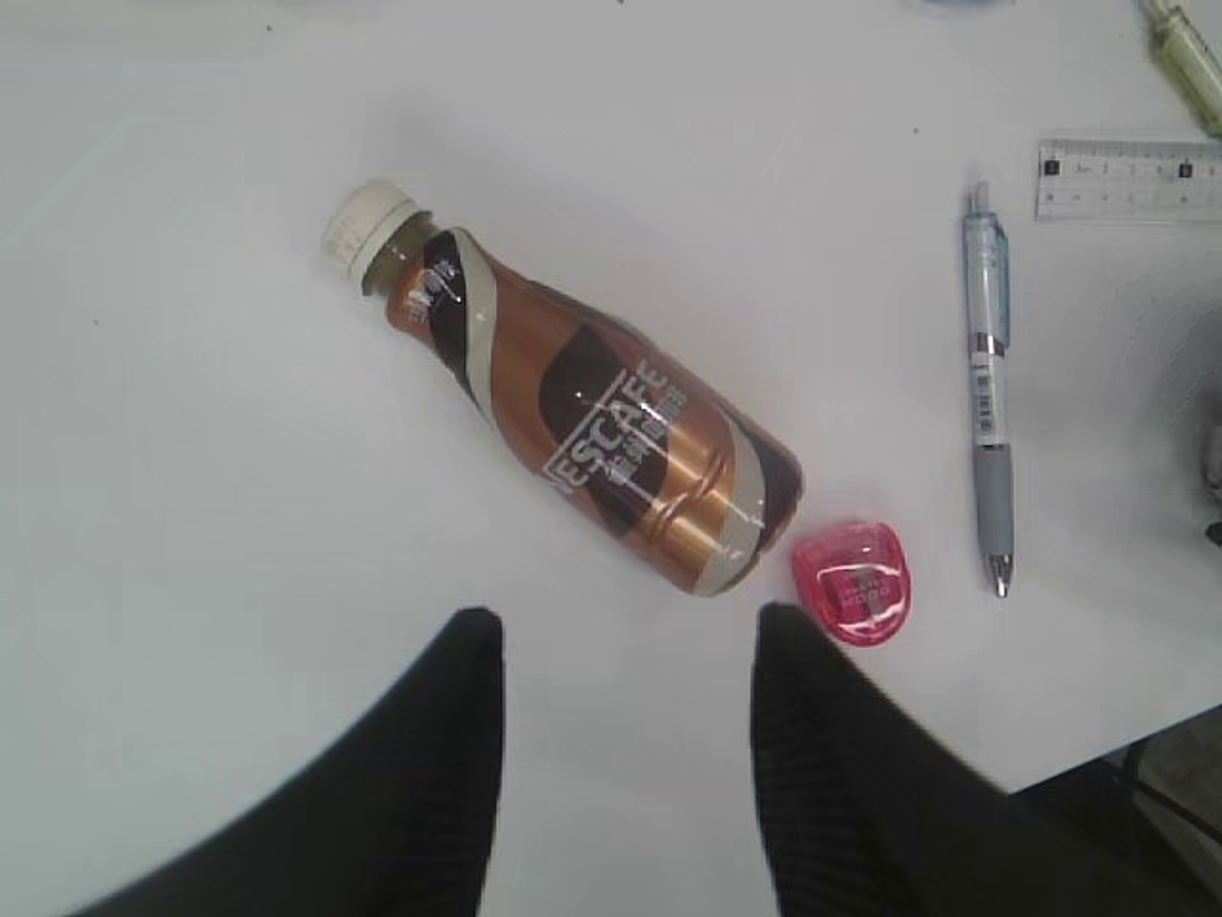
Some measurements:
### Edge to edge, how wide is the coffee bottle at (575, 430)? [centimetres]
5.0

### Before I pick it up, is the pink pencil sharpener at (854, 583) wider than 6 centimetres? (yes/no)
No.

### Say which is nearer to the lens: the coffee bottle at (575, 430) or the pen at (988, 409).
coffee bottle

